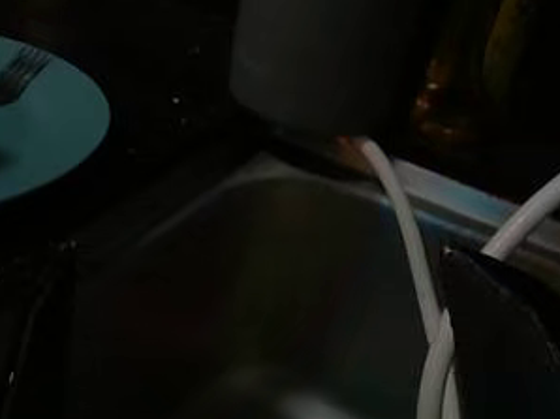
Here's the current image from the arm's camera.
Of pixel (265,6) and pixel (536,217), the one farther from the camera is pixel (265,6).
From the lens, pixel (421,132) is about 49.1 centimeters away.
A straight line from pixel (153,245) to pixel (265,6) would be 15.2 centimeters long.
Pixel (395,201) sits 46.3 centimeters from the camera.
